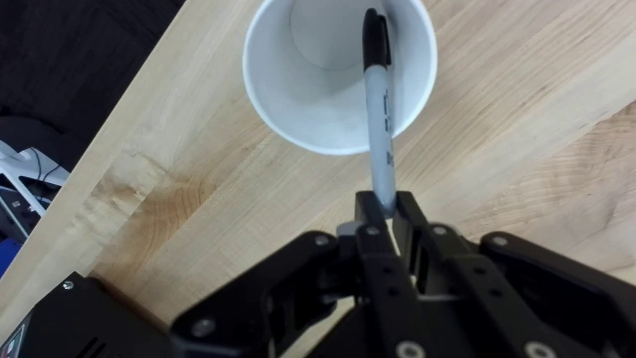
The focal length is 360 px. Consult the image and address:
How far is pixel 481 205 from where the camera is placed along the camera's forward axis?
0.31 meters

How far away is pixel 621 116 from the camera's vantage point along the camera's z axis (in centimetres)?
26.4

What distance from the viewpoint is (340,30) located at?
0.26 metres

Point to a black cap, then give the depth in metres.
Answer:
(376,44), 0.179 metres

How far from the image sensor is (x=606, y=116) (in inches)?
10.43

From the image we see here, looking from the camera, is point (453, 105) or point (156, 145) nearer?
point (453, 105)

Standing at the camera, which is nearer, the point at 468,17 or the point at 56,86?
the point at 468,17

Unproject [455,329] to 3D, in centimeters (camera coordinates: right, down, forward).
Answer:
(3.2, 3.5, 8.6)

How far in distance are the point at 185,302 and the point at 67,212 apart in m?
0.15

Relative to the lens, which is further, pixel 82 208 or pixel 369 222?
pixel 82 208

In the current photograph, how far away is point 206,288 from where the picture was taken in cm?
39.1

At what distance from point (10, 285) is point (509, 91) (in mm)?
561

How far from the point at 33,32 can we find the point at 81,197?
119.8cm

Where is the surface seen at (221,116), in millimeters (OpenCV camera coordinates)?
(-82, -54, 305)

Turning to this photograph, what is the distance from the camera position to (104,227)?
14.71 inches

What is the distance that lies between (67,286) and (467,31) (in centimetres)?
42.9

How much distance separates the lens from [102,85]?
1.24 metres

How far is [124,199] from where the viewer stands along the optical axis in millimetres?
355
